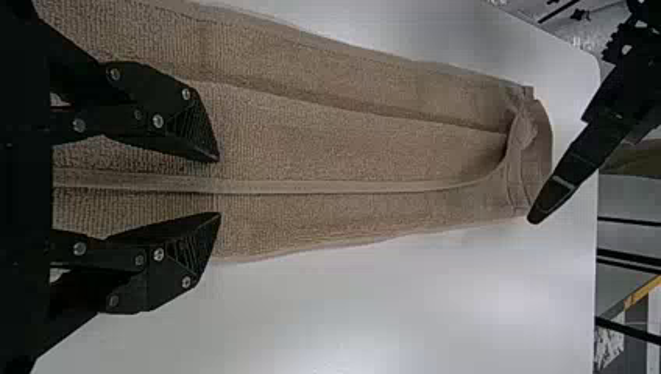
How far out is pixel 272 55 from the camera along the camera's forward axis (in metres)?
0.235

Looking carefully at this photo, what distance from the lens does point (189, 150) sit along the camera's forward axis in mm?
176

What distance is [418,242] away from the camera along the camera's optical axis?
1.087ft

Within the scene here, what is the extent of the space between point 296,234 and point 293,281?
0.038 m

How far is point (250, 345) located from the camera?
23.4 cm

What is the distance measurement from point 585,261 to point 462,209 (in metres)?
0.386

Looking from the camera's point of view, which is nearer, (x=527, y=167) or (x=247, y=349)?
(x=247, y=349)

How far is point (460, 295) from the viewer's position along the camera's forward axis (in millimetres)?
374

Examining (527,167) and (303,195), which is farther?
(527,167)

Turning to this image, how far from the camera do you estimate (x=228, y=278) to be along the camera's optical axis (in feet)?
0.732

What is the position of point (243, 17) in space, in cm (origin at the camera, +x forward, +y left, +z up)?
(22.3, 6.1, 11.1)

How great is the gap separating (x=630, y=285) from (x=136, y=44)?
4.564 metres

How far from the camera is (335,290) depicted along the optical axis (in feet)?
0.904

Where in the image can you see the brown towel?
[351,153]

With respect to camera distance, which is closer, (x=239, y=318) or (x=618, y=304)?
(x=239, y=318)

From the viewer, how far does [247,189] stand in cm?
22.2

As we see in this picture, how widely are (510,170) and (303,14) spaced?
289mm

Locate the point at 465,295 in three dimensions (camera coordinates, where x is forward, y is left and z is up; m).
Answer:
(0.379, -0.146, -0.123)
